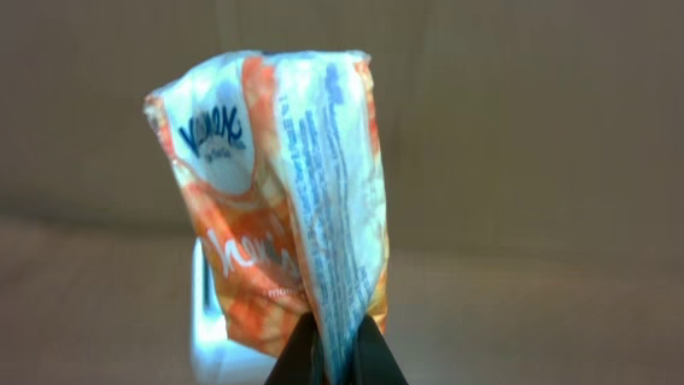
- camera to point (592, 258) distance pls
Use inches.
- 19.1 inches
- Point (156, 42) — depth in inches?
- 11.4 inches
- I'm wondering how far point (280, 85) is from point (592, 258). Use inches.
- 21.1 inches
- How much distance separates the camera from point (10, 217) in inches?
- 18.1 inches
